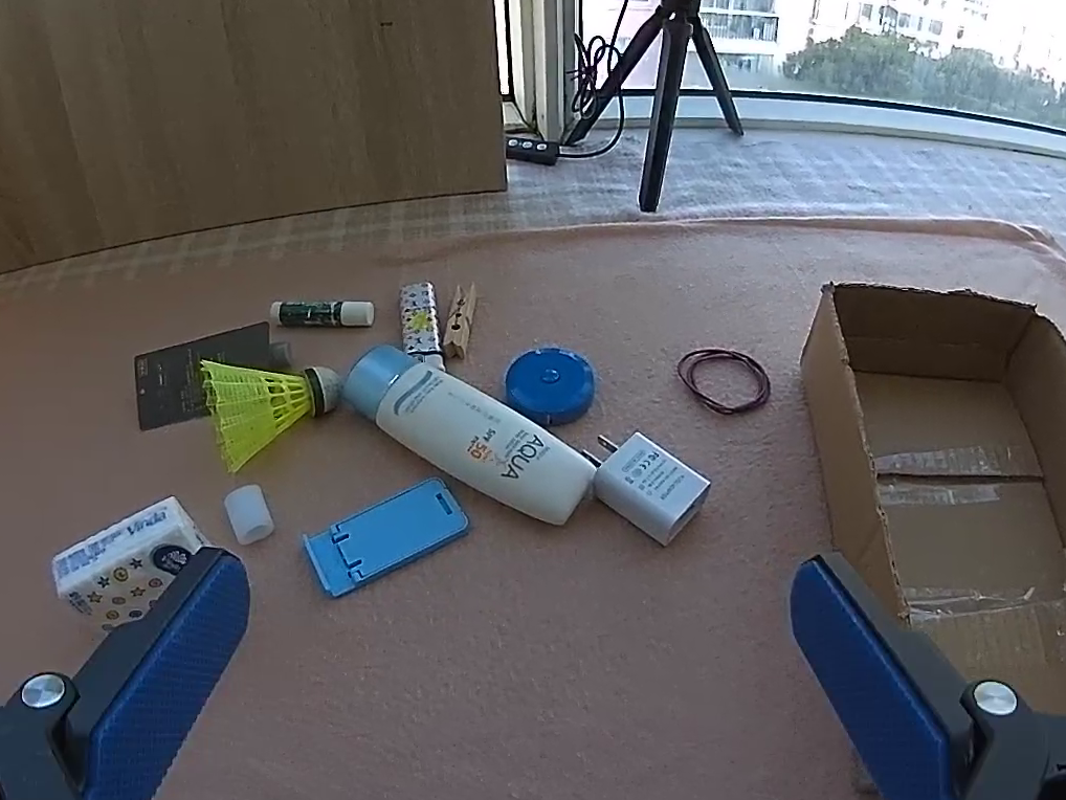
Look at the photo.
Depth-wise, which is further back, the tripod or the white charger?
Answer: the tripod
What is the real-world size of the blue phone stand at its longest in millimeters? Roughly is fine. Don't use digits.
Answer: seventy-eight millimetres
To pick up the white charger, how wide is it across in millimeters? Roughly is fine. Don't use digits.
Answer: fifty-one millimetres
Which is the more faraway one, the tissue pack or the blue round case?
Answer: the blue round case
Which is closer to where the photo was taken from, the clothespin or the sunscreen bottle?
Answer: the sunscreen bottle
